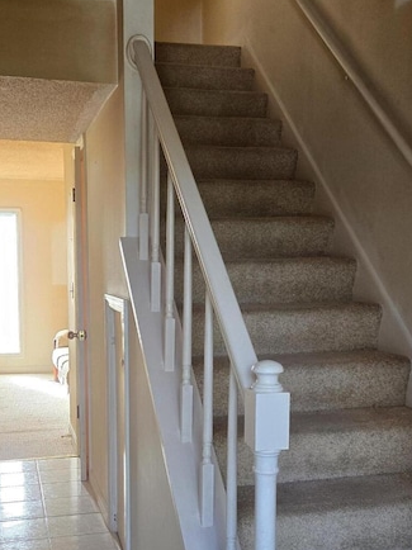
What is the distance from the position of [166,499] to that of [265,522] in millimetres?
834

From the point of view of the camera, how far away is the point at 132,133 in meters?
3.05

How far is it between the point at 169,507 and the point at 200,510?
235 mm

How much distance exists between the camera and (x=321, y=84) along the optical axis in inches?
141

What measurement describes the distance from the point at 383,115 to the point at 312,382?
1.10 metres

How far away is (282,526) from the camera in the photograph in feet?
7.02

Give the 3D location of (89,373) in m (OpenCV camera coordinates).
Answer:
(-0.73, 0.62, 4.37)

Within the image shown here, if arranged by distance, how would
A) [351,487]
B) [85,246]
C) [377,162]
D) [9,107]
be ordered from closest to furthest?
1. [351,487]
2. [377,162]
3. [9,107]
4. [85,246]

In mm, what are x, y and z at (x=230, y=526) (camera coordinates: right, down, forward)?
(64, 667, 1811)

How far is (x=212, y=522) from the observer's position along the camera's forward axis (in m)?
2.06

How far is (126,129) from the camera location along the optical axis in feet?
10.0

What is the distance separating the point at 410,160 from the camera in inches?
104

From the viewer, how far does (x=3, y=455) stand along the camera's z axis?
521 cm

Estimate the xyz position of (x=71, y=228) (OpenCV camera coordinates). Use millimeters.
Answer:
(-1031, -344, 5505)

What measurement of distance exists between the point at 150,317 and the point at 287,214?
1142mm

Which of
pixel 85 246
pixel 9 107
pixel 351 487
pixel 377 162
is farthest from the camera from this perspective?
pixel 85 246

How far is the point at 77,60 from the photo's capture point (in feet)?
10.6

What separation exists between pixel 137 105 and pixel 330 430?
1574mm

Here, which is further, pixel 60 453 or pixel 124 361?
pixel 60 453

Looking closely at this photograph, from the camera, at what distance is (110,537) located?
356 centimetres

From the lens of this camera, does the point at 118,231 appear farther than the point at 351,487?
Yes

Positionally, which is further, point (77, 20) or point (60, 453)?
point (60, 453)

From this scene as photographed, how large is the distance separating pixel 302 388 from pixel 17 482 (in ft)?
8.71
